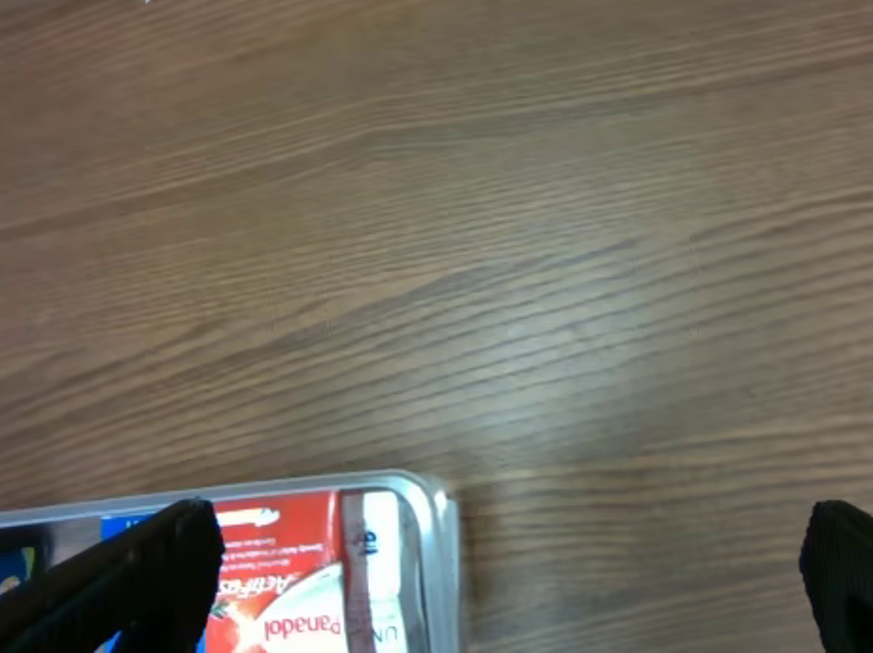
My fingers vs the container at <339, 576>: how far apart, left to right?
left: 76 mm

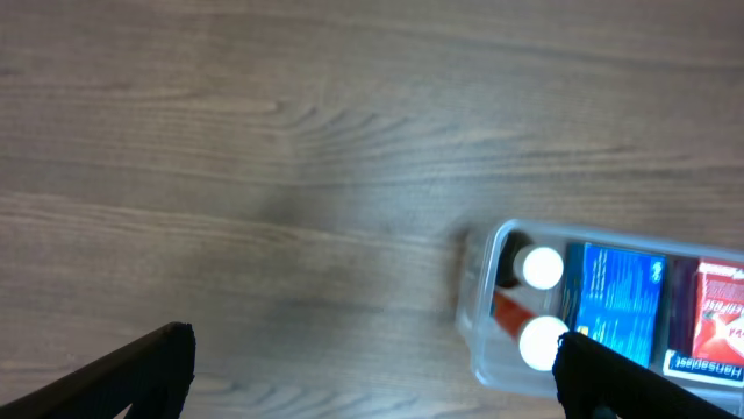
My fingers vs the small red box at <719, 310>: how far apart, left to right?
right: 297 mm

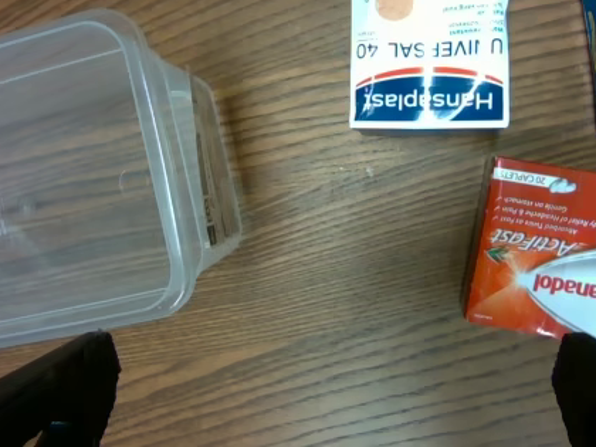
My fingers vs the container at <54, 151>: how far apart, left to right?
left: 187 mm

